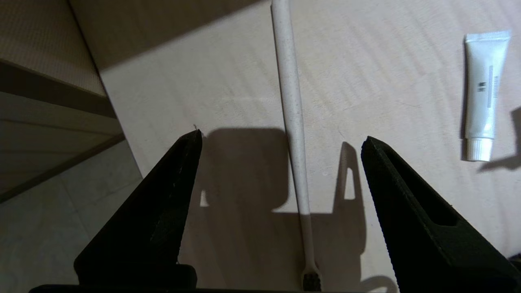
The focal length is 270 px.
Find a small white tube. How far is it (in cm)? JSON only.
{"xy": [484, 94], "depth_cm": 14.9}
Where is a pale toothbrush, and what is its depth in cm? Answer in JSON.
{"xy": [291, 106], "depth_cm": 15.4}
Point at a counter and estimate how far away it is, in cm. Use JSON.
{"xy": [366, 73], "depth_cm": 15.9}
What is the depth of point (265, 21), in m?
0.155
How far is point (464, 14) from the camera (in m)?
0.156
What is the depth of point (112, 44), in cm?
14.8
